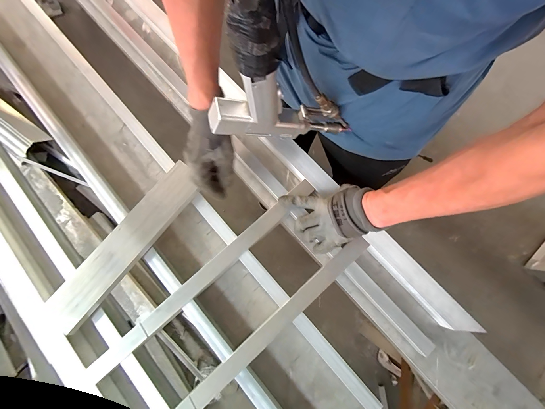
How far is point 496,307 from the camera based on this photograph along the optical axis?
3.916ft

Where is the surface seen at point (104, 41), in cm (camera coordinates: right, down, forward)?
(-103.0, -99.4, 159.5)

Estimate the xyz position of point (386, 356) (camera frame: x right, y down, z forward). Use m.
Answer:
(0.455, 0.605, 1.037)

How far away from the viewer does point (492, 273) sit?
3.962 ft

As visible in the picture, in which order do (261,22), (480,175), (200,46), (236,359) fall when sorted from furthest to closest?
1. (236,359)
2. (200,46)
3. (480,175)
4. (261,22)

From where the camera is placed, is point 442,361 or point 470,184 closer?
point 470,184

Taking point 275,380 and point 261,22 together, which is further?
point 275,380

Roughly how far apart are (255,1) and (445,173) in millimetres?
276

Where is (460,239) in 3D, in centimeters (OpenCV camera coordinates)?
(88.9, 16.4, 123.5)

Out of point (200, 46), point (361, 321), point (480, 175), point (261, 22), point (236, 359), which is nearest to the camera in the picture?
point (261, 22)

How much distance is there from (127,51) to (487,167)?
2.632ft

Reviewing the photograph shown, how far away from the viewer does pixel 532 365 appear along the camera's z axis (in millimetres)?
1101

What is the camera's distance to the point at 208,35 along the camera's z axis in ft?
1.136

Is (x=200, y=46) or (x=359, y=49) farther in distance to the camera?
(x=200, y=46)

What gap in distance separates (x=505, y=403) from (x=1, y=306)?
1055 millimetres

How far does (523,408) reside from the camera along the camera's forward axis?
460 millimetres

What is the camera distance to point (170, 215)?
50.5 centimetres

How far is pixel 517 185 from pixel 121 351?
23.85 inches

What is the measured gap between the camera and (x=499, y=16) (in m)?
0.196

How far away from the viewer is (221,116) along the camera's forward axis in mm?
320

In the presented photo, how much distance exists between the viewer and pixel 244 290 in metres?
0.520

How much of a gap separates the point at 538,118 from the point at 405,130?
7.27 inches

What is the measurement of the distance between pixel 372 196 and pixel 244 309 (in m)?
0.322
